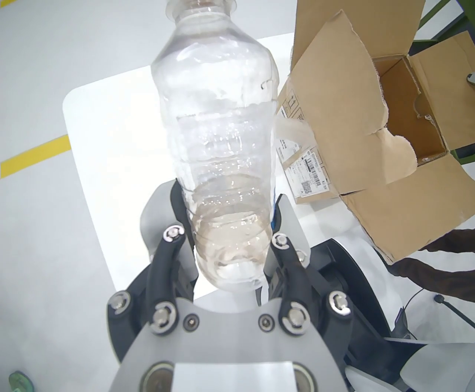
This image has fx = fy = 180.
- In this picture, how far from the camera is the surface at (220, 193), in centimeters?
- That's 9.9 cm.
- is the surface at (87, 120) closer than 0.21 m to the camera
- no
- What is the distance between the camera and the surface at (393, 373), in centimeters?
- 56.6 cm from the camera.
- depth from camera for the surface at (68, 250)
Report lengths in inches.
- The depth is 36.5 in.
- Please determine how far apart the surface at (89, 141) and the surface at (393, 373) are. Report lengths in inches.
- roughly 49.1 in
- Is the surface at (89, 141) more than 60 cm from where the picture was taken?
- no
